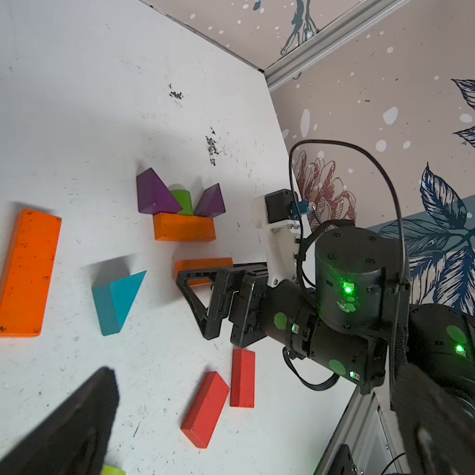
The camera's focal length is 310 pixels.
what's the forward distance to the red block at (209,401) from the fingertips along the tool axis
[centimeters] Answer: 14.3 centimeters along the approach axis.
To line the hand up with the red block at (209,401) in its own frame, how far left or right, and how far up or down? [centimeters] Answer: You'd move 4.9 centimeters to the left and 23.8 centimeters down.
